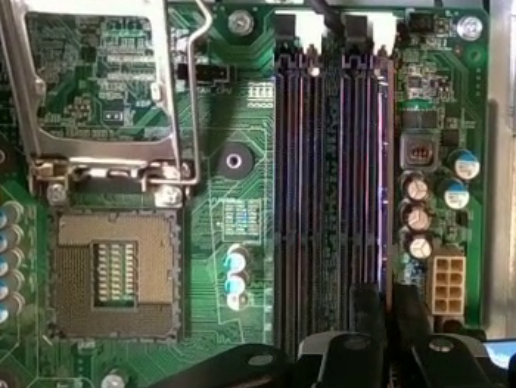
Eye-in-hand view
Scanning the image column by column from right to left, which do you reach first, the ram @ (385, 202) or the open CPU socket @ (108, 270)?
the ram

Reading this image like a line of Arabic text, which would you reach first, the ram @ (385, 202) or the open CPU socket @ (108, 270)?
the ram

